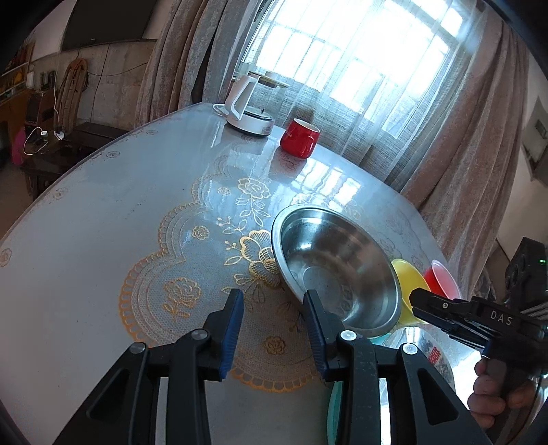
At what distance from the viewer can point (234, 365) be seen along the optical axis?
0.15 metres

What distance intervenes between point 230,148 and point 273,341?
1.244 ft

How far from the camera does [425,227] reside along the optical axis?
2.149 ft

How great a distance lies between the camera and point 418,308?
5.89 inches

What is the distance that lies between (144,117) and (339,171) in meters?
1.07

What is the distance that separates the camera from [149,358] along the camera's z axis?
0.06 meters

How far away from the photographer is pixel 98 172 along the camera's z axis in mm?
219

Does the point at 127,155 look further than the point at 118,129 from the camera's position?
No

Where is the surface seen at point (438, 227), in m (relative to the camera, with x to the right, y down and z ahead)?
(0.809, -0.055, 0.787)

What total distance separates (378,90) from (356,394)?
1125 mm

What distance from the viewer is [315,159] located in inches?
22.56

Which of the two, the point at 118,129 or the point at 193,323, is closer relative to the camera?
the point at 193,323

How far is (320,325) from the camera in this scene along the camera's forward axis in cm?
8.5

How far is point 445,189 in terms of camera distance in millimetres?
747

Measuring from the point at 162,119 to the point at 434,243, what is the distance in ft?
3.03

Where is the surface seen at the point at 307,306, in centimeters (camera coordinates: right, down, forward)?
(1.8, 3.5, 10.6)

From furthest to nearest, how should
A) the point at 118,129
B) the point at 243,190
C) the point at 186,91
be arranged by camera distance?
the point at 118,129
the point at 186,91
the point at 243,190

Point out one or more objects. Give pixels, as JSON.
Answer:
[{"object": "lace-covered table", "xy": [102, 239]}]
